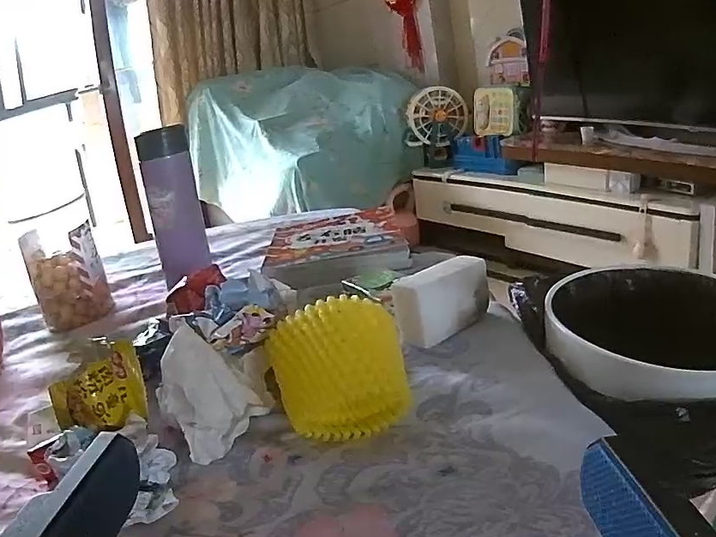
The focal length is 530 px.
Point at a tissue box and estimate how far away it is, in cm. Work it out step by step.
Location: (442, 301)
Endpoints: (429, 266), (456, 333)
Size in pixels = sqrt((456 - 429)^2 + (333 - 266)^2) = 72 px
True size: about 5.6 cm
Depth = focal length * true size / size in pixels = 530 * 5.6 / 72 = 41.2 cm
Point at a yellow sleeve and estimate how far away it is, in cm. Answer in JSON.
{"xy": [339, 370], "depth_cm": 30.7}
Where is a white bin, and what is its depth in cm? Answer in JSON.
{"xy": [669, 331], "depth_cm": 41.6}
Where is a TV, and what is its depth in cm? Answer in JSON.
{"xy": [699, 22], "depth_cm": 111.1}
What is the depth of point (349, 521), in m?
0.251
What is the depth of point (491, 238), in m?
1.823
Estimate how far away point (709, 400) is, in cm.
25.6
